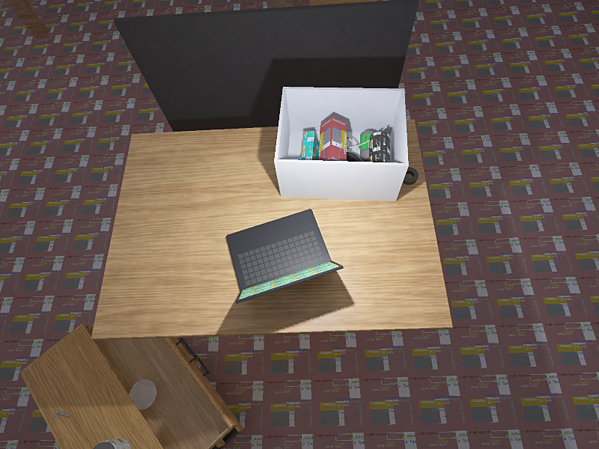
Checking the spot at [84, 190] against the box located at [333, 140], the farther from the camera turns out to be the spot at [84, 190].
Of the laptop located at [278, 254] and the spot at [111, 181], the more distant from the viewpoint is the spot at [111, 181].
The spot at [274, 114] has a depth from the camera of 1.92 m.
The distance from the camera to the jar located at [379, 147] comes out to 1.30 m.
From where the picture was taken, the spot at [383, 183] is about 1.25 m away.
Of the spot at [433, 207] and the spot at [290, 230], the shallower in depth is the spot at [290, 230].
